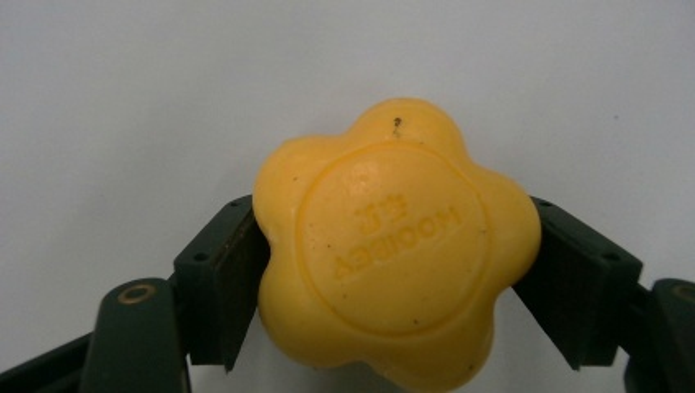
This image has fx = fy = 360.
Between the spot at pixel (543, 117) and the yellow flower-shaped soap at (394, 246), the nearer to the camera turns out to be the yellow flower-shaped soap at (394, 246).
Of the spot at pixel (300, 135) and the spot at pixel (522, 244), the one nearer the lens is the spot at pixel (522, 244).
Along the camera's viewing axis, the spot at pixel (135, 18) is 0.12 m out.
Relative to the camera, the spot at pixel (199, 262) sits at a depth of 0.06 m.
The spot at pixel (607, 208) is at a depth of 0.10 m.
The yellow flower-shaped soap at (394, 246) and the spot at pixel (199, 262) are 0.04 m apart.
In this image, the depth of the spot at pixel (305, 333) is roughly 0.07 m.
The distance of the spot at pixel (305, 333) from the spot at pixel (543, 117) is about 0.10 m.
